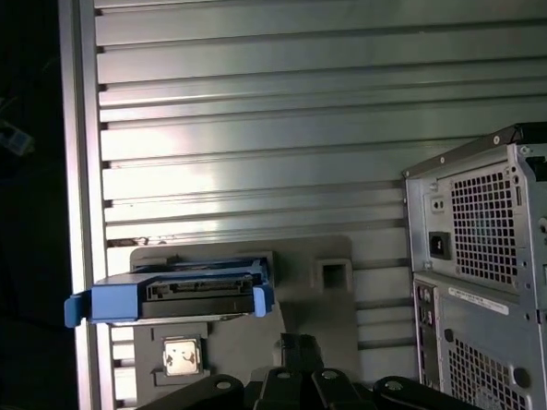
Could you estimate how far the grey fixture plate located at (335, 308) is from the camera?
about 35.7 cm
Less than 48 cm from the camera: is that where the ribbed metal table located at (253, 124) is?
yep
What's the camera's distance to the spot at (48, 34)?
about 121.2 cm
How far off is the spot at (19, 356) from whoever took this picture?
about 114.6 cm
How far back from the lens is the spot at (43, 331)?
about 115.2 cm
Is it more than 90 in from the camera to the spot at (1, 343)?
nope
